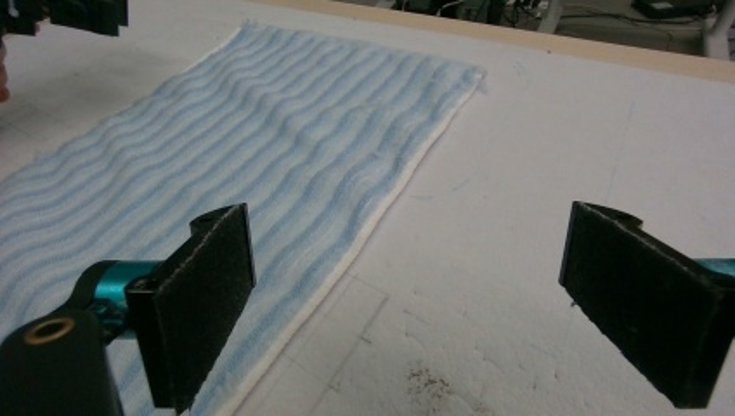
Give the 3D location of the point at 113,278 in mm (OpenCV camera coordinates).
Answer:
(-49, 14, 72)

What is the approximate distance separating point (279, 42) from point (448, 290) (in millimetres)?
312

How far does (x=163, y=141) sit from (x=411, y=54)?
0.216m

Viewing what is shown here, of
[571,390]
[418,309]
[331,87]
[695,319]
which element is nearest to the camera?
[695,319]

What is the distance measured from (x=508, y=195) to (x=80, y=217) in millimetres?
257

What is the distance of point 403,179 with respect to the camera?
230mm

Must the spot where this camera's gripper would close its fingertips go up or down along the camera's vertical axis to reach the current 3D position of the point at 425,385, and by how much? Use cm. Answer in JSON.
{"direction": "down", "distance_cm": 6.5}

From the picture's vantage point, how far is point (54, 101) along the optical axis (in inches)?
13.38

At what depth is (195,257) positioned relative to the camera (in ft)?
0.237

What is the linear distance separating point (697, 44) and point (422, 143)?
6.104ft

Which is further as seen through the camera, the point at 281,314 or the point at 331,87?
the point at 331,87

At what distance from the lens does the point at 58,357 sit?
0.051 metres

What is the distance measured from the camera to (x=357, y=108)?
0.286 m

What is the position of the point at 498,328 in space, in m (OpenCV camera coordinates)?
(0.057, 0.053, 0.163)

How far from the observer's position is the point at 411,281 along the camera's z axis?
183 millimetres

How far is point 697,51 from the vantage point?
1.445 metres

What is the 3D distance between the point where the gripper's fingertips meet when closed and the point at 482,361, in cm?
8.1

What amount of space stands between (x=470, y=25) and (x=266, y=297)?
0.359 m

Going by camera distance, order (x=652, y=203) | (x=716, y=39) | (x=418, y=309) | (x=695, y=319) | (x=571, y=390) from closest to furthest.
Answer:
(x=695, y=319) < (x=571, y=390) < (x=418, y=309) < (x=652, y=203) < (x=716, y=39)

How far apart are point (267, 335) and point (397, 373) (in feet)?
0.200

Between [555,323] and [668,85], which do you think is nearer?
[555,323]

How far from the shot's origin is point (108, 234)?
0.715 feet

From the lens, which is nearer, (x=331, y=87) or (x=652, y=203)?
(x=652, y=203)

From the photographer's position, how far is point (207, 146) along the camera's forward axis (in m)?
0.270

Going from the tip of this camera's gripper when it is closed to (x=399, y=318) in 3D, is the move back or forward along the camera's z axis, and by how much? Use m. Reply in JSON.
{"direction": "forward", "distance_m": 0.059}

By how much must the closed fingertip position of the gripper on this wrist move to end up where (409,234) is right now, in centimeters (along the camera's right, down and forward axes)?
(1.4, 0.8, 9.0)

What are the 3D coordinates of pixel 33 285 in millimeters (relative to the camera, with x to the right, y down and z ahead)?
(-178, 42, 200)
